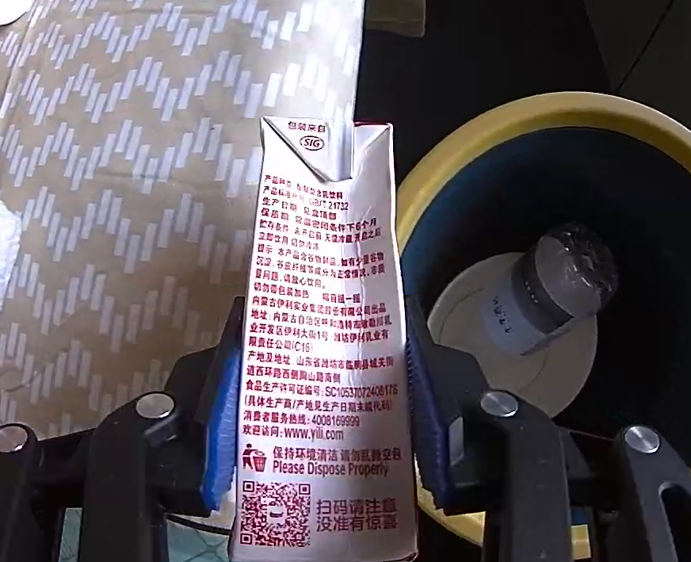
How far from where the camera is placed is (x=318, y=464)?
3.72 inches

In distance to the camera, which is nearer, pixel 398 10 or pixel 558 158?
pixel 558 158

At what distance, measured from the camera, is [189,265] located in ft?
0.611

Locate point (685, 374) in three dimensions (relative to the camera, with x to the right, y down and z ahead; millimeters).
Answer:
(207, 67, 244)

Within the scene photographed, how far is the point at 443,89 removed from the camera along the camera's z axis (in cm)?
87.3

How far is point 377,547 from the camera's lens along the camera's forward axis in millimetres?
92

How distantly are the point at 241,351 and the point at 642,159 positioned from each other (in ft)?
0.781

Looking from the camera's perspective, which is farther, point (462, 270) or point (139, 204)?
point (462, 270)

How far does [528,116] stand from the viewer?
22.1 centimetres

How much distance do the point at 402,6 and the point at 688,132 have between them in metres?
0.347

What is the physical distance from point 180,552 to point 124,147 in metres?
0.178

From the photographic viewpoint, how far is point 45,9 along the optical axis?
22.4 cm

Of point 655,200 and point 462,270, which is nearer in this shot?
point 655,200

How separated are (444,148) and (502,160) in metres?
0.041

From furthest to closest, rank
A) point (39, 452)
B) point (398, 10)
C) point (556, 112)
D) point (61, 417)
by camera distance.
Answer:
1. point (398, 10)
2. point (556, 112)
3. point (61, 417)
4. point (39, 452)

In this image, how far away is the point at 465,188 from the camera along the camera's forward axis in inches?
9.72

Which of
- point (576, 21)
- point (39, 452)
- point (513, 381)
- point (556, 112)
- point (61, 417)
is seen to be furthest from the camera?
point (576, 21)

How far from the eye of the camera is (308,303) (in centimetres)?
10.0

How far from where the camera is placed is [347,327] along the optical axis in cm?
10.1

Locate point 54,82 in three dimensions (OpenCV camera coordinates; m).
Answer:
(-0.157, -0.101, 0.212)

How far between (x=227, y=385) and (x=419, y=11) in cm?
48.9

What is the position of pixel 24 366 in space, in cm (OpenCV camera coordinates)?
(-14.8, 4.7, 19.2)

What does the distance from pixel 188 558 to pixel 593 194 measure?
0.286 metres
